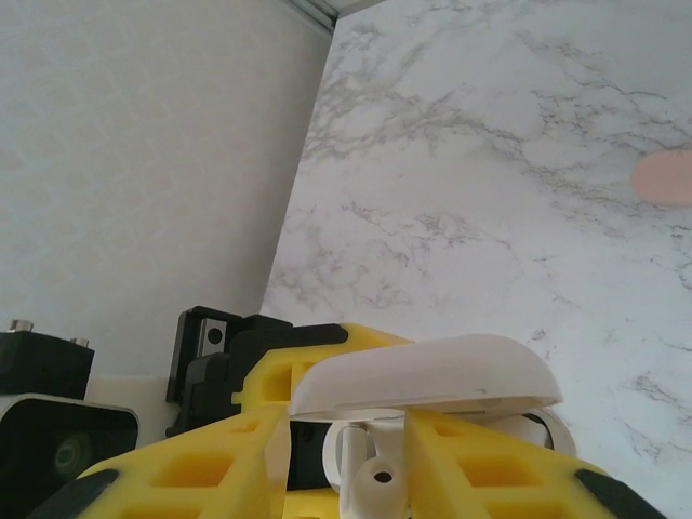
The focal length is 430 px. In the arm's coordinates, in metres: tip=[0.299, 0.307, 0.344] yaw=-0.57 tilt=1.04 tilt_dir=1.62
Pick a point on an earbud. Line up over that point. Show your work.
Earbud: pixel (378, 481)
Spot straight below the gripper: (347, 424)
Gap right in the image ≈ 0.000 m
Gap up in the image ≈ -0.012 m
Image right, in the arm's axes = (cos(yaw), sin(yaw)) = (cos(-0.57), sin(-0.57)) = (0.842, -0.540)
Image up, in the arm's axes = (-sin(yaw), cos(yaw)) = (0.540, 0.842)
Move = gap right · image right + gap up · image up = 0.000 · (0.842, -0.540) + (-0.012) · (0.540, 0.842) = (-0.006, -0.010) m
New position = tip + move = (0.299, 0.307) + (-0.006, -0.010) = (0.293, 0.297) m
Distance to move = √((-0.006)² + (-0.010)²) = 0.012 m
Lined up before moving (within 0.02 m)? 0.012 < 0.02, so yes
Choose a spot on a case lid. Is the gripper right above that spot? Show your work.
Case lid: pixel (433, 373)
Spot straight below the gripper: (347, 424)
Gap right in the image ≈ 0.022 m
Gap up in the image ≈ 0.010 m
Image right, in the arm's axes = (cos(yaw), sin(yaw)) = (cos(-0.57), sin(-0.57)) = (0.842, -0.540)
Image up, in the arm's axes = (-sin(yaw), cos(yaw)) = (0.540, 0.842)
Move = gap right · image right + gap up · image up = 0.022 · (0.842, -0.540) + 0.010 · (0.540, 0.842) = (0.024, -0.003) m
New position = tip + move = (0.299, 0.307) + (0.024, -0.003) = (0.323, 0.304) m
Distance to move = √(0.024² + (-0.003)²) = 0.024 m
Lined up (within 0.02 m)? 0.024 ≥ 0.02, so no
